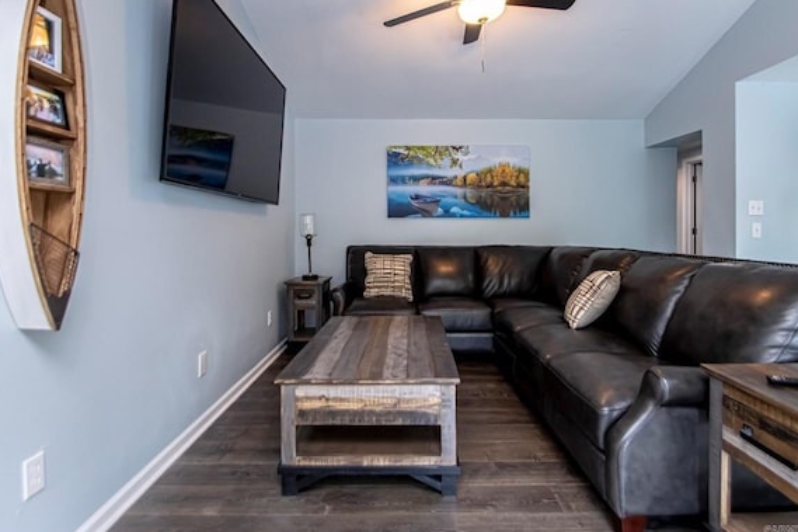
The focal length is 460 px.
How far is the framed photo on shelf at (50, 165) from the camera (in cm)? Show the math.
Edges: (47, 139), (47, 187)
True size ≈ 13.5 cm
Size in pixels = 187 - 139 = 48 px
Distance = focal length × true size / size in pixels = 460 × 13.5 / 48 = 129.4 cm
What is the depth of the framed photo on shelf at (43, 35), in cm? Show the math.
Edges: (45, 8), (45, 66)
True size ≈ 16.5 cm
Size in pixels = 66 - 8 = 58 px
Distance = focal length × true size / size in pixels = 460 × 16.5 / 58 = 130.9 cm
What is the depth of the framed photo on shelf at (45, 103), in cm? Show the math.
Edges: (27, 85), (67, 127)
True size ≈ 16.6 cm
Size in pixels = √((67 - 27)² + (127 - 85)²) = 58 px
Distance = focal length × true size / size in pixels = 460 × 16.6 / 58 = 131.7 cm
